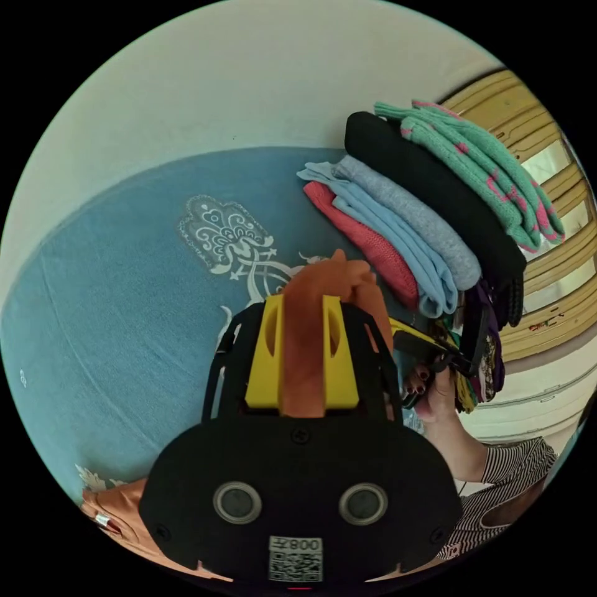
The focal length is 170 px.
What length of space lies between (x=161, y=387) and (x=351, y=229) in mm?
489

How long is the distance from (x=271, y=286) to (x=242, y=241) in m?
0.10

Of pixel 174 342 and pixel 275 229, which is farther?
pixel 275 229

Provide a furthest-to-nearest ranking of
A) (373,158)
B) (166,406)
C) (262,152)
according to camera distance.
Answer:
(262,152)
(373,158)
(166,406)

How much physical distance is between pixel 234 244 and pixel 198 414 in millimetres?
275

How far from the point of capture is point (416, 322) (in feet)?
1.69

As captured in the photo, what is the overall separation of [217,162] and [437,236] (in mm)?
558

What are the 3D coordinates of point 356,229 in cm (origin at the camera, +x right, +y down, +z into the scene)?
(13.9, -18.4, 39.7)

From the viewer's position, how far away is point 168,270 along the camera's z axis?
8.58 inches

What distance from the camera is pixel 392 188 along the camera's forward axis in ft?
1.04

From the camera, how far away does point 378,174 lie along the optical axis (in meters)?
0.32

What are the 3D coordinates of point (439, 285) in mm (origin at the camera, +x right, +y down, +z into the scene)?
(344, -46, 348)

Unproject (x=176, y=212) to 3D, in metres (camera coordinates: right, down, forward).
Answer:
(-0.227, -0.167, 0.246)

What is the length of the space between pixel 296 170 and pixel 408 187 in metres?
0.34

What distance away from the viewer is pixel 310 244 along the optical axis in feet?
1.24

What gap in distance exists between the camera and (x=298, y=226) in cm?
37.7

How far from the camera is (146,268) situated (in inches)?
7.88

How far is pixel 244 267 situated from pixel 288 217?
173 millimetres

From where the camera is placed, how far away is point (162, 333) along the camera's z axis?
7.58 inches

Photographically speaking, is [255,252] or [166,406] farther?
[255,252]

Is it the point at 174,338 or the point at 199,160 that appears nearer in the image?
the point at 174,338

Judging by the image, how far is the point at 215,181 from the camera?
305 millimetres

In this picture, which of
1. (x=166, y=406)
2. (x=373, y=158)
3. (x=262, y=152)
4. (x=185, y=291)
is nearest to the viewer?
(x=166, y=406)
